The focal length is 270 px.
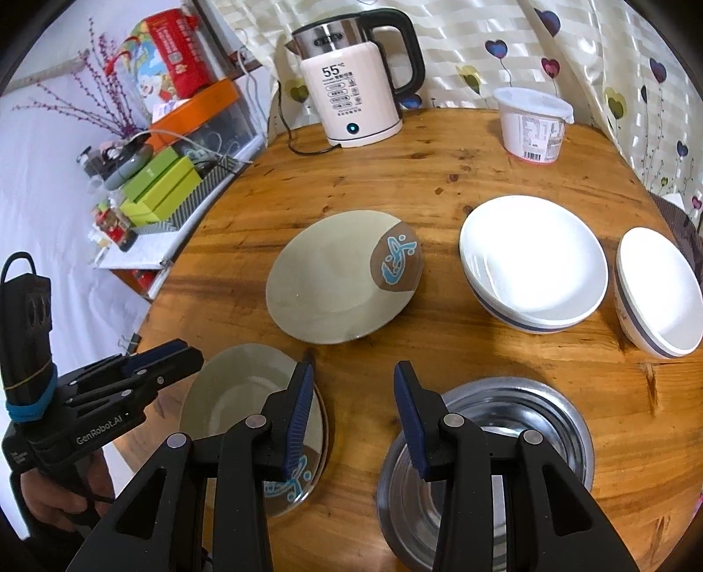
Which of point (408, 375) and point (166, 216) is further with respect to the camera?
point (166, 216)

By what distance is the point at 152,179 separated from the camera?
427mm

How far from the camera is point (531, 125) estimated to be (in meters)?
0.23

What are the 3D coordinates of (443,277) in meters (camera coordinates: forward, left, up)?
(0.226, -0.081, 0.018)

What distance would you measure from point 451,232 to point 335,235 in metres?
0.12

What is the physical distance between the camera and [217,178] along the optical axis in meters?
0.52

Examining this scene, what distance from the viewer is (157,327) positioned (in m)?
0.32

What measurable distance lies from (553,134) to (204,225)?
1.869 ft

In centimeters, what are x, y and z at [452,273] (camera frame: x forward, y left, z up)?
(22.6, -9.0, 2.2)

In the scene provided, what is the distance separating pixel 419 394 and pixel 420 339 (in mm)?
115

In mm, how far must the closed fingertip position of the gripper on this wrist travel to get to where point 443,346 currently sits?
95

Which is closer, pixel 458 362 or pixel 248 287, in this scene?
pixel 458 362

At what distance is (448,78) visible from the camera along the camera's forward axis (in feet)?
1.23

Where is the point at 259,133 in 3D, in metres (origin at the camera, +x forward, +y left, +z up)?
(0.654, 0.268, 0.484)

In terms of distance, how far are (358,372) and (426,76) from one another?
532mm

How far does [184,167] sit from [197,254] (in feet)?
0.88

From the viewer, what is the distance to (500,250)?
0.17m

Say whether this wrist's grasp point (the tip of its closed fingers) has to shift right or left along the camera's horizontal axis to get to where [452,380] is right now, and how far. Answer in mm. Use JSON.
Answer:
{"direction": "right", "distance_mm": 72}

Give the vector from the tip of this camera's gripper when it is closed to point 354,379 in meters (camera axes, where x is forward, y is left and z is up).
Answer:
(0.073, -0.002, -0.026)

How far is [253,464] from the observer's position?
2.33 inches

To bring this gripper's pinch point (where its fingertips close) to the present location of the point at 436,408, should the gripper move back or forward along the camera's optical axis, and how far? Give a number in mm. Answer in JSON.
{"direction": "back", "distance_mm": 45}

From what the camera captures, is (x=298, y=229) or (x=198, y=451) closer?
(x=198, y=451)

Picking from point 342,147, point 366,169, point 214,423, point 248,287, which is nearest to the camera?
point 214,423

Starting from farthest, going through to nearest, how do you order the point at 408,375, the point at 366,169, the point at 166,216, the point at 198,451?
1. the point at 166,216
2. the point at 366,169
3. the point at 408,375
4. the point at 198,451

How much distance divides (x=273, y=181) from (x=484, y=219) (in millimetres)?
372

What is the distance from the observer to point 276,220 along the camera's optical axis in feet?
1.15

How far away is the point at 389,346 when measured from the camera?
20.9 centimetres
